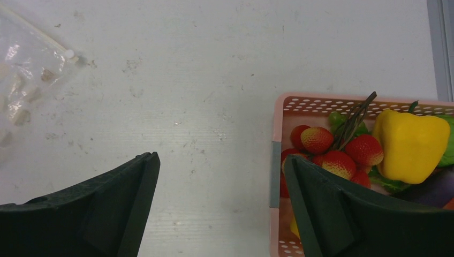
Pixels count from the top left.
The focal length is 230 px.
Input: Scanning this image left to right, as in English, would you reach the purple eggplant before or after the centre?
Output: after
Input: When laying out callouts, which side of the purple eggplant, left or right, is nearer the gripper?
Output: left
